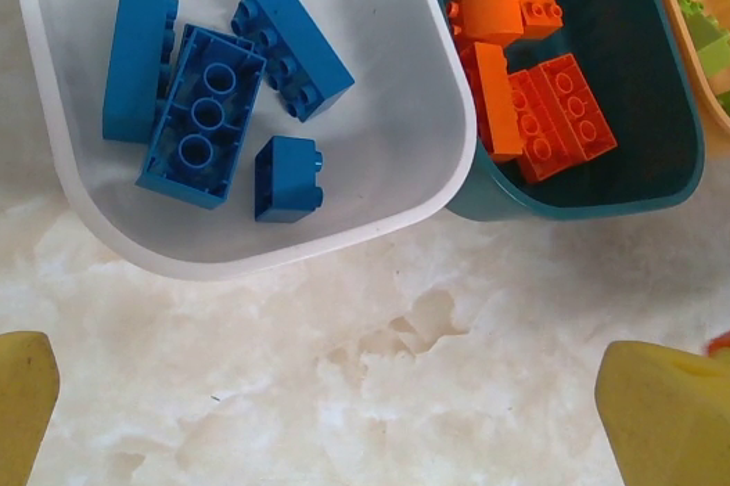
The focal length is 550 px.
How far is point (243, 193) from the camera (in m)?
0.252
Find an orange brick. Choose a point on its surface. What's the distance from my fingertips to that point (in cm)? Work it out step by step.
Where the fingertips would meet: at (327, 364), depth ≈ 9.4 cm
Orange brick: at (485, 63), depth ≈ 29.3 cm
Forward = object depth − fingertip depth = 29.3 − 9.4 = 19.9 cm
Right of the fingertips ≈ 8.7 cm
Down from the fingertips ≈ -8.9 cm
Distance = √(forward² + right² + down²) = √(19.9² + 8.7² + (-8.9)²) = 23.5 cm
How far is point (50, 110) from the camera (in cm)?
17.1
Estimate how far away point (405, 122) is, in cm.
26.9
